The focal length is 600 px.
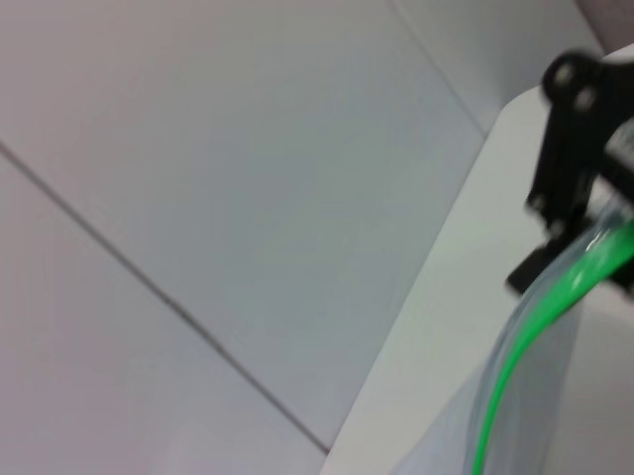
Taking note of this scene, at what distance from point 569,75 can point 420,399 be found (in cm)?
35.5

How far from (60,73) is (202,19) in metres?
0.119

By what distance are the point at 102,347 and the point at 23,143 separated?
0.140 metres

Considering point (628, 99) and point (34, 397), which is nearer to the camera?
point (628, 99)

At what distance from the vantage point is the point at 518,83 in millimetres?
676

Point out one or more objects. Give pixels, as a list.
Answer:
- zipper (515, 357)

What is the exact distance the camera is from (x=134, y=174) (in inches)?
16.78

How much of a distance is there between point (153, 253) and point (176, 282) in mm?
27

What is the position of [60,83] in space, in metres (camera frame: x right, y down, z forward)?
(-0.166, -0.104, 0.405)

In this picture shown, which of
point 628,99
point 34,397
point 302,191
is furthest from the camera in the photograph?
point 302,191

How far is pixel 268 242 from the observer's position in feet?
1.578

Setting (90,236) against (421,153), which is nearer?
(90,236)

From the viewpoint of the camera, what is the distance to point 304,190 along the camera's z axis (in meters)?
0.504

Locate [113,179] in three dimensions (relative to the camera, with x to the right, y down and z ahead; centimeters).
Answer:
(-13.6, -4.2, 41.8)

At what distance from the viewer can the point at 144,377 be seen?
411mm

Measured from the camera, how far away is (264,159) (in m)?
0.485

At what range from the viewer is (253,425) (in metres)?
0.456

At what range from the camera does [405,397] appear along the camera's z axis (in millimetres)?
461
